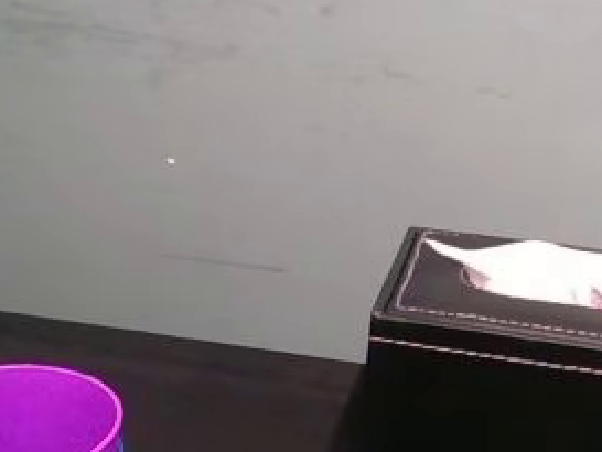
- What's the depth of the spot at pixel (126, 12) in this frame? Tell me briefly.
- The depth of the spot at pixel (126, 12) is 0.756 m.
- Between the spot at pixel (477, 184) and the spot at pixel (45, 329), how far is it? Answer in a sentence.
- The straight-line distance between the spot at pixel (45, 329) and the spot at pixel (477, 184) is 0.375 m.
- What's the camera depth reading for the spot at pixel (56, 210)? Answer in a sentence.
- The spot at pixel (56, 210) lies at roughly 0.821 m from the camera.
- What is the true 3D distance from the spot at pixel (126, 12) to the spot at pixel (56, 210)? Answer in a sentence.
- The 3D distance between the spot at pixel (126, 12) and the spot at pixel (56, 210) comes to 0.196 m.
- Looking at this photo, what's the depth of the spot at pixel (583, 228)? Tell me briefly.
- The spot at pixel (583, 228) sits 0.717 m from the camera.
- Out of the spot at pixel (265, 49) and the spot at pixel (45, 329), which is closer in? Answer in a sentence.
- Of the spot at pixel (45, 329) and the spot at pixel (265, 49), the one nearer the lens is the spot at pixel (45, 329).
